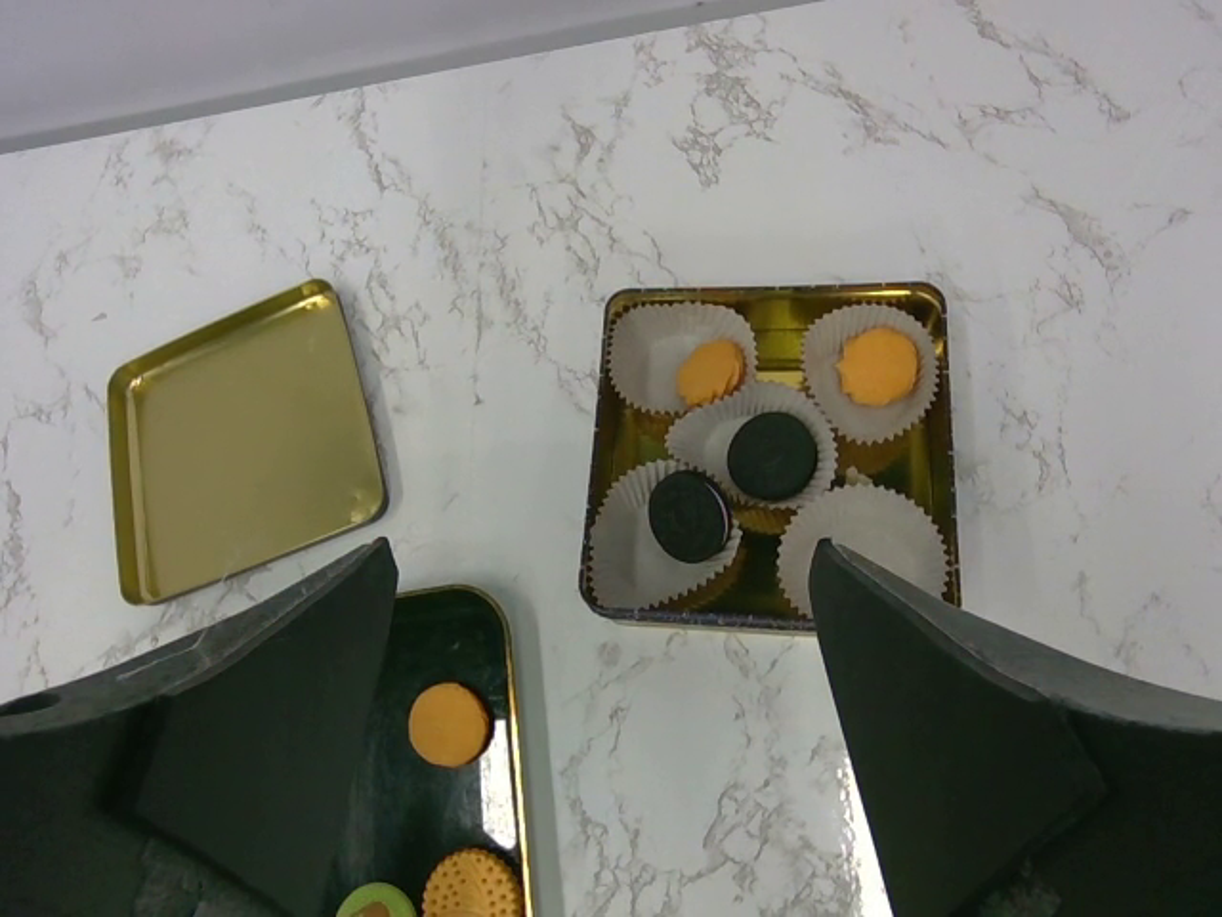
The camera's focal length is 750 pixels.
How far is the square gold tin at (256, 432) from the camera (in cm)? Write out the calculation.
Actual size ≈ 17.4 cm
Edges: (114, 489), (361, 392)
Apparent size = sqrt((361 - 114)^2 + (489 - 392)^2) = 265 px
Depth = focal length * actual size / apparent size = 750 * 17.4 / 265 = 49.2 cm
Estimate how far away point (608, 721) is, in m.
0.382
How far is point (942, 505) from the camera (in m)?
0.348
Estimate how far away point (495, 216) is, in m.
0.496
